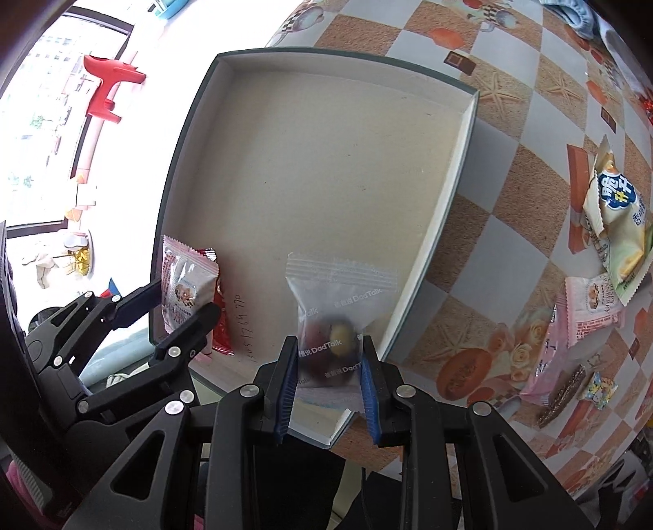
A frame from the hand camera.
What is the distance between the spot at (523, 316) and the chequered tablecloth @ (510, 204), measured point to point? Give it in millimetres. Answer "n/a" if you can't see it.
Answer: 81 millimetres.
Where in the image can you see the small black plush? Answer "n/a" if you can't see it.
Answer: n/a
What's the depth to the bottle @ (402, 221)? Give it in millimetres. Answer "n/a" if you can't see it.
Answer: n/a
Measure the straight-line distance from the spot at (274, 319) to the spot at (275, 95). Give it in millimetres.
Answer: 179 millimetres.
